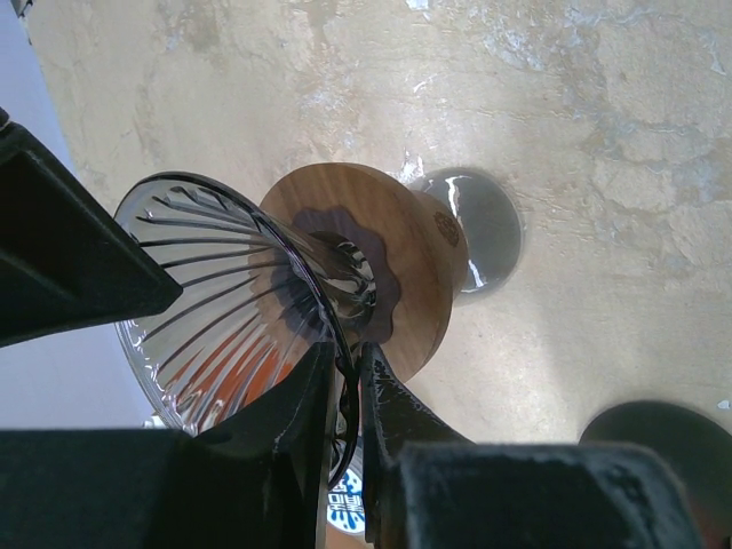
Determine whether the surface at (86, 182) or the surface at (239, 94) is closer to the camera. the surface at (239, 94)
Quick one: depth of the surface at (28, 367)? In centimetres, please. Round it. 52 centimeters
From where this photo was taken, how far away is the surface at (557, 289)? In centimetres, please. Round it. 28 centimeters
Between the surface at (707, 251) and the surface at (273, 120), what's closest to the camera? the surface at (707, 251)
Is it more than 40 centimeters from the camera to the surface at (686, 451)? no
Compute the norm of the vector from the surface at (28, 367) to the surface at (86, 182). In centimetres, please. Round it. 23 centimeters
